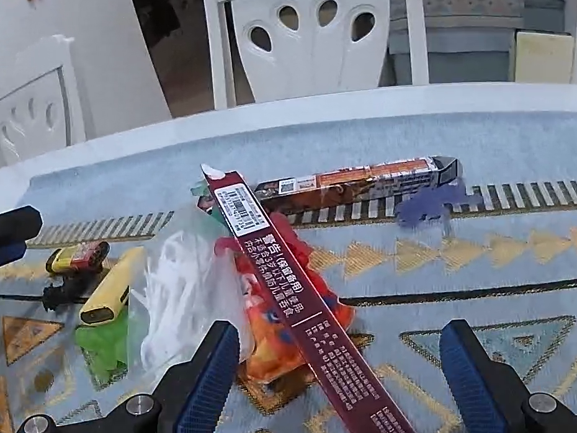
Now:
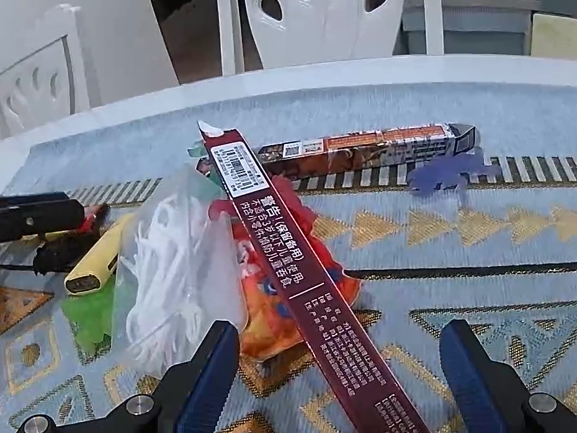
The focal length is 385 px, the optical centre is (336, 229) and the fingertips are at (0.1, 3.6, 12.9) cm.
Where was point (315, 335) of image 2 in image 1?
[315, 358]
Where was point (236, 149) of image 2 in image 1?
[237, 190]
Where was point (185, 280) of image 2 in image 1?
[195, 312]
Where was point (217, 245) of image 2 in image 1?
[222, 279]
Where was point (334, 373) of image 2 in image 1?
[333, 390]
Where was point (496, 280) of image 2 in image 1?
[478, 302]
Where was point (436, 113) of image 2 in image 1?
[421, 145]
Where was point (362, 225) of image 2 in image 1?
[354, 256]
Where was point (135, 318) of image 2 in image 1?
[149, 347]
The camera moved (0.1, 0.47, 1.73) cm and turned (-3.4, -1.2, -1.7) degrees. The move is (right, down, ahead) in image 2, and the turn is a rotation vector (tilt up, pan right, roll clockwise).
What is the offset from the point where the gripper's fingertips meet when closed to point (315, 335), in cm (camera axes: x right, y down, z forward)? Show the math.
Same point in image 1: (315, 358)
Lens distortion: small
Without the rotation = (315, 358) rotated by (3.4, 1.2, 1.7) degrees = (320, 332)
Parallax in x = 320 - 315 = 5 px, too small to triangulate
Depth: about 11.9 cm
Right of the camera = (x - centre x) * depth / focal length = (315 - 336) * 11.9 / 385 = -0.6 cm
Down from the camera = (y - centre y) * depth / focal length = (335 - 229) * 11.9 / 385 = 3.3 cm
From the fingertips = (right, down, depth) - fingertips = (-0.6, 3.3, 11.9) - (0.1, 3.6, 12.9) = (-0.7, -0.3, -1.0) cm
Between the fingers? yes
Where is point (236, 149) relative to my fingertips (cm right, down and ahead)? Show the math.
Same point in image 1: (237, 190)
Lens distortion: too large to triangulate
Depth: about 16.2 cm
Right of the camera: about -4.4 cm
Down from the camera: about -3.5 cm
From the fingertips = (right, down, depth) - fingertips = (-4.4, -3.5, 16.2) - (0.1, 3.6, 12.9) = (-4.5, -7.1, 3.3) cm
Between the fingers? no
